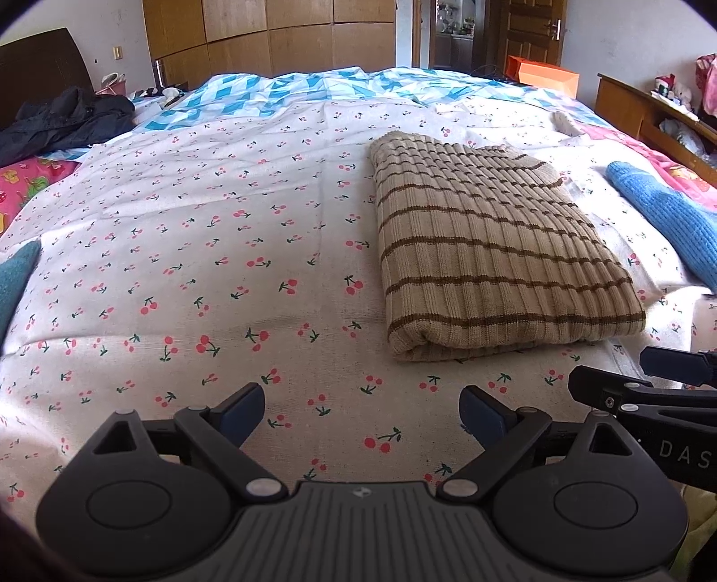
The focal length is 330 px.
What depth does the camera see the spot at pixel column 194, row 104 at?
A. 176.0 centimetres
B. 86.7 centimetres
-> B
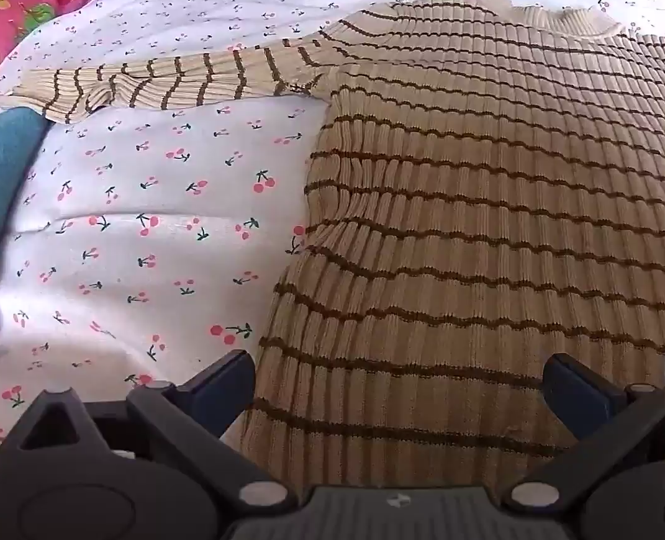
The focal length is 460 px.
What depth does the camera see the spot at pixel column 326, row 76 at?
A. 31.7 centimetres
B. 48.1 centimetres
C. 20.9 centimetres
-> A
